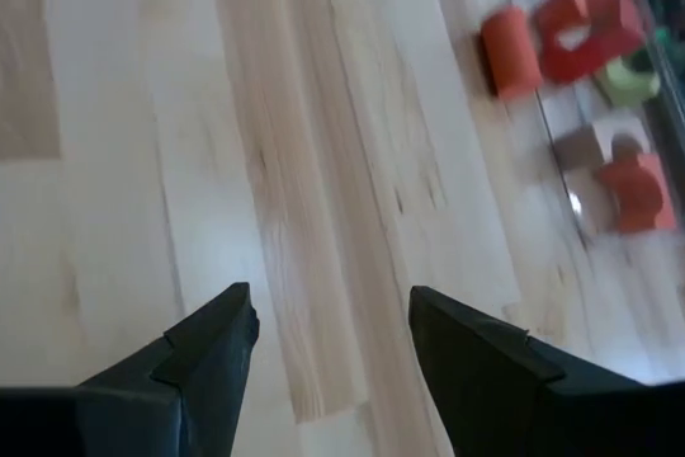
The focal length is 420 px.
**Question:** Robot, is the red block at pixel (x=624, y=23) under 0.16 meters from your finger tips? True or false?
**Answer:** False.

